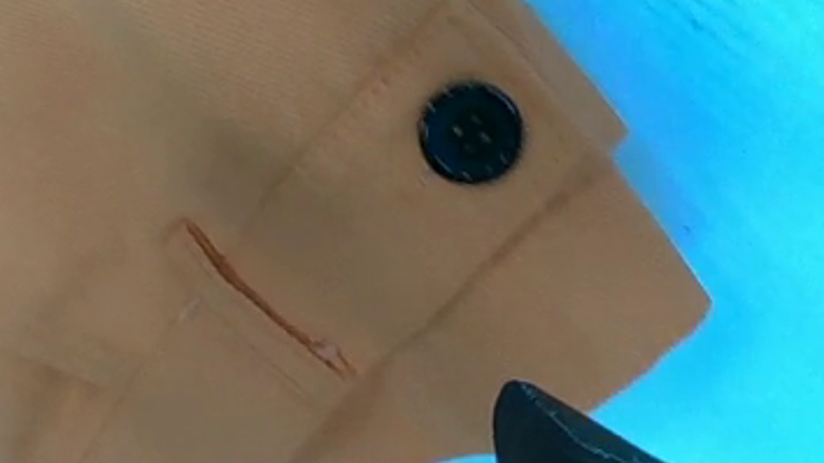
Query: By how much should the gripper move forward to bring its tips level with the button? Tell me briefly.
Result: The button: 2.2 in.
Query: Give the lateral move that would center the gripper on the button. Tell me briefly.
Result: About 1.7 in right, I think.
